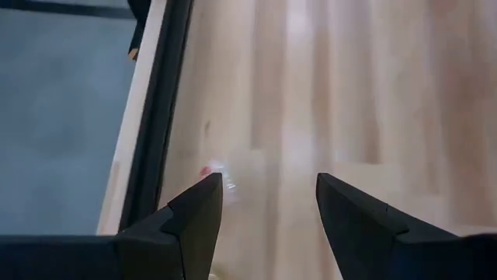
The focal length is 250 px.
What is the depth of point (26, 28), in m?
1.26
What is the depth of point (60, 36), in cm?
124.9
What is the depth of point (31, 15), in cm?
128.3
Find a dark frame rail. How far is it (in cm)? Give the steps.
Pixel: (155, 117)
Edges: (144, 112), (172, 118)
Span in the image = sqrt((172 - 144)^2 + (118 - 112)^2) = 29 px
Real span: about 2.4 cm
Depth = focal length * real span / span in the image = 250 * 2.4 / 29 = 20.7 cm
